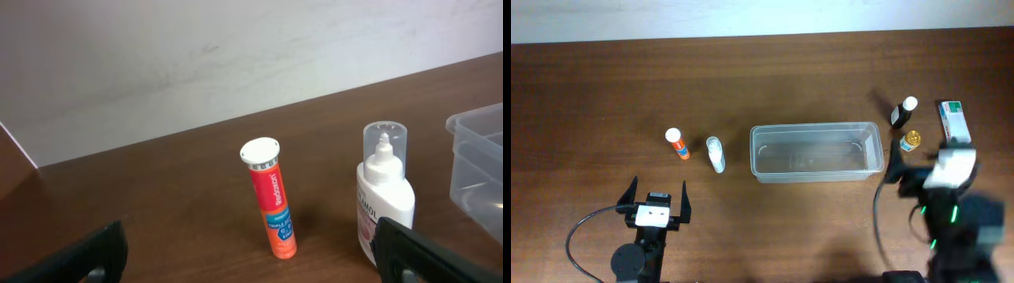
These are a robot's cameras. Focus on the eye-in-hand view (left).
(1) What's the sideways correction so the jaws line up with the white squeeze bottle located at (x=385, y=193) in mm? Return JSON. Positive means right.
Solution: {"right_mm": 105}
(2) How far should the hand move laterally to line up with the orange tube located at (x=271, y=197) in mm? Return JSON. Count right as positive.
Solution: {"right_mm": 18}
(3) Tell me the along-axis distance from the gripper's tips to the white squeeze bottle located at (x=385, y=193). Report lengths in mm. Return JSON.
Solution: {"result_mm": 91}
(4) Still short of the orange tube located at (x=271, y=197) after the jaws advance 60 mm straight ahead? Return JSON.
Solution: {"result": true}
